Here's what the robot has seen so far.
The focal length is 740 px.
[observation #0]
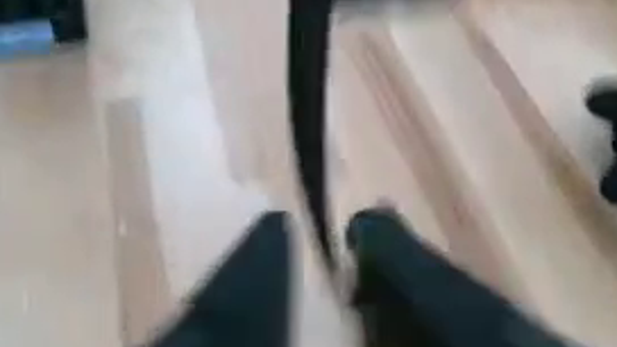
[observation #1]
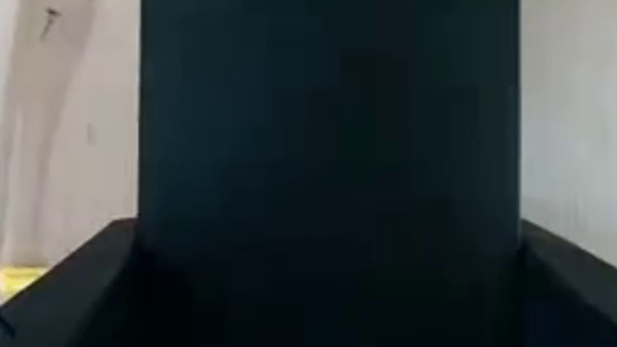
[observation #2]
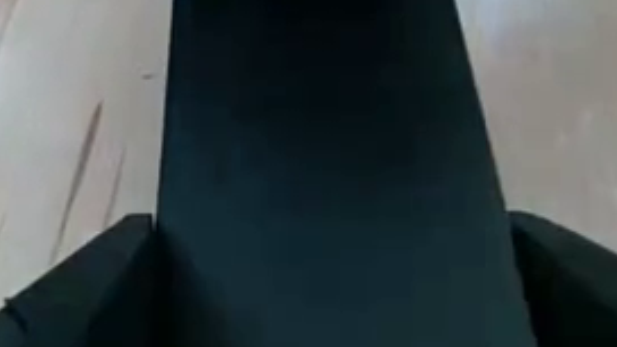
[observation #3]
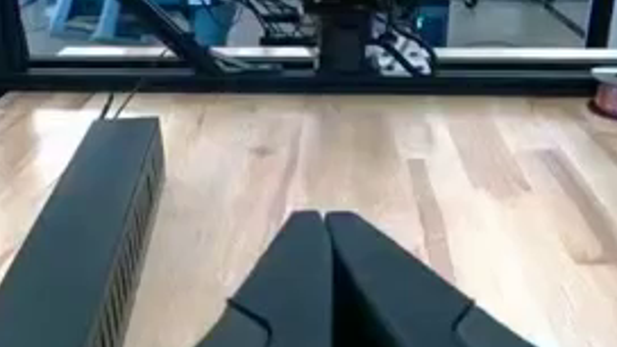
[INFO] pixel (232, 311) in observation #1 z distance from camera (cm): 8.9
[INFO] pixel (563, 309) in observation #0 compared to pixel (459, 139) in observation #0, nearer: pixel (563, 309) in observation #0
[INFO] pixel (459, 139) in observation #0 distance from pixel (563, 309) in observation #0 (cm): 8.5
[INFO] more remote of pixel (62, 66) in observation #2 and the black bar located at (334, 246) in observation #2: pixel (62, 66) in observation #2
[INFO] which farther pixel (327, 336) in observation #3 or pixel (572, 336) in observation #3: pixel (572, 336) in observation #3
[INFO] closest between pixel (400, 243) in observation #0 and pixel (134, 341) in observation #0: pixel (400, 243) in observation #0
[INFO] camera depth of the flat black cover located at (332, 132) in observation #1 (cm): 9.0
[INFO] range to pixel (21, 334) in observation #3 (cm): 30.2
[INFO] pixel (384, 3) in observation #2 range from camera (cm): 12.3
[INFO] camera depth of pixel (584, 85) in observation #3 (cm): 76.0
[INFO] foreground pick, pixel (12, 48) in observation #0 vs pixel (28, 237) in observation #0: pixel (28, 237) in observation #0
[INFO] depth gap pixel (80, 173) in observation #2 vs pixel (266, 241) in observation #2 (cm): 8.1
